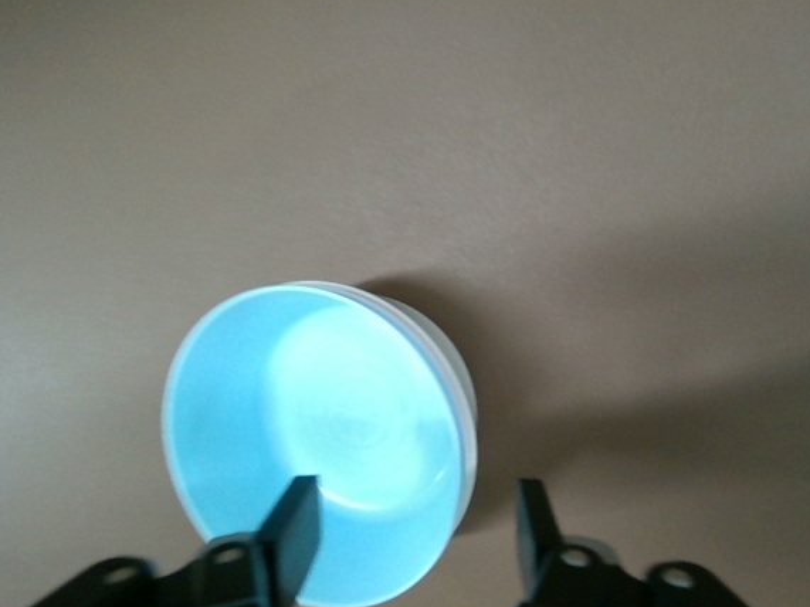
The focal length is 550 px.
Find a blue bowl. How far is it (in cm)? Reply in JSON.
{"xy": [326, 380], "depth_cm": 23.8}
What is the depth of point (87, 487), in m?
0.312
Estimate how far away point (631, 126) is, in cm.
20.9
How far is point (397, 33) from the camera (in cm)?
23.0
